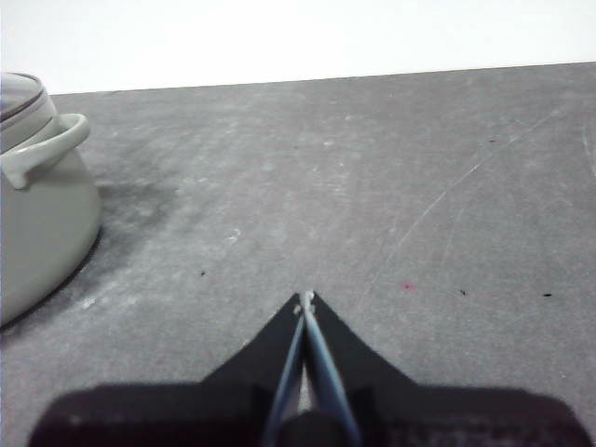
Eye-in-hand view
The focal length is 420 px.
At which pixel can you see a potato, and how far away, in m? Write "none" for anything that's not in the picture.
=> none
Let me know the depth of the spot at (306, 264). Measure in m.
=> 0.332m.
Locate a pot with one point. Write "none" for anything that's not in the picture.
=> (37, 214)
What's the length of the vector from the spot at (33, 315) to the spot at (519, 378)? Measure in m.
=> ~0.333m
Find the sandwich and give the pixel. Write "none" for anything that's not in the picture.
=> none
